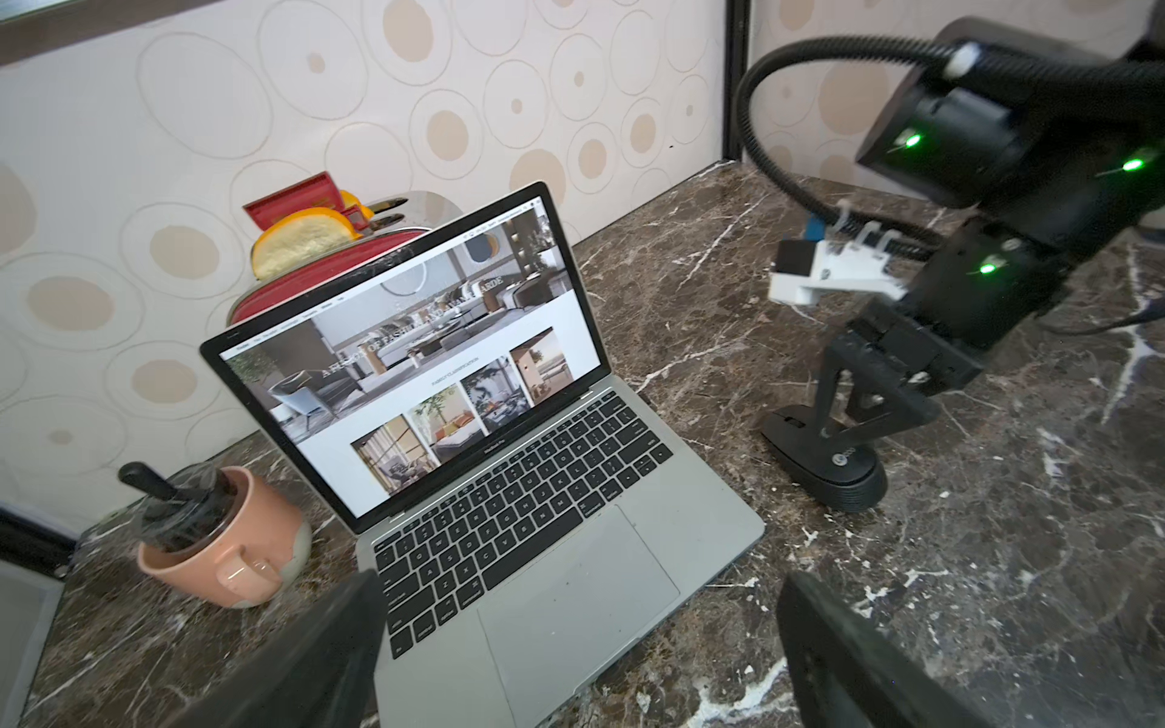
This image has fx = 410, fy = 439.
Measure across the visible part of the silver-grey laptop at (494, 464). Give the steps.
True size ≈ 33.3 cm
Opposite edges: (391, 251), (597, 674)
Apparent size = √((597 − 391)² + (674 − 251)²) = 470 px
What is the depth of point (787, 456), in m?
0.34
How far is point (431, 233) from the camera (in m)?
0.34
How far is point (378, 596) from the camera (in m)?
0.10
